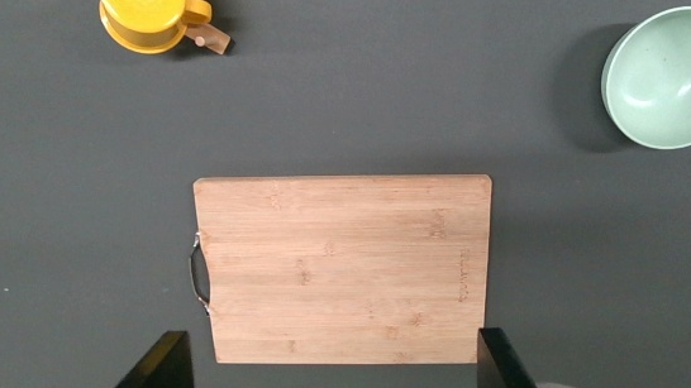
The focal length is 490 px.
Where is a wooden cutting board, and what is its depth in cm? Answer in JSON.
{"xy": [336, 271], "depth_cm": 57.4}
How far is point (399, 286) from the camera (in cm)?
57.6
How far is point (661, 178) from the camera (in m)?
0.545
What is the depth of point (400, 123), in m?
0.535
